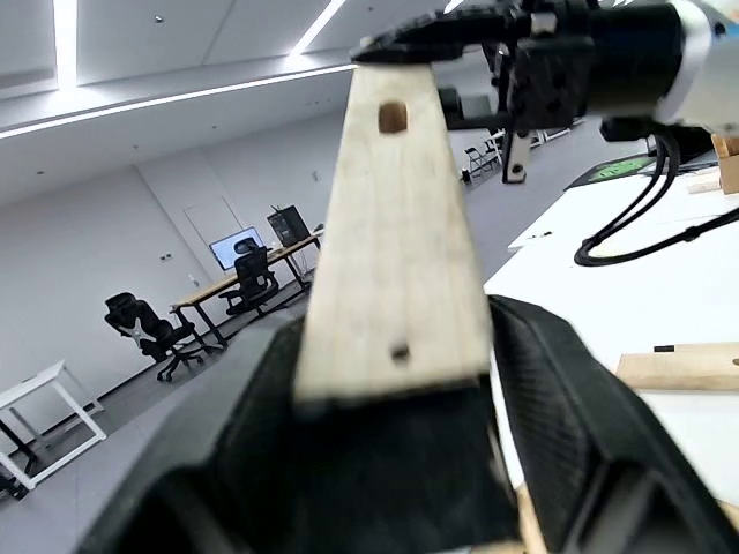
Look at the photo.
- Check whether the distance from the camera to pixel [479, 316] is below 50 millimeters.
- No
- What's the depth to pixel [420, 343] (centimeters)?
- 7.6 centimeters
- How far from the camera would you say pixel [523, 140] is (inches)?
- 7.9 inches
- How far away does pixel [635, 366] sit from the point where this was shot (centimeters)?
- 37.0 centimeters
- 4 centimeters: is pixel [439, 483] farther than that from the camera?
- Yes
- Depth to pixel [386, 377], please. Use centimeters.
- 7.3 centimeters
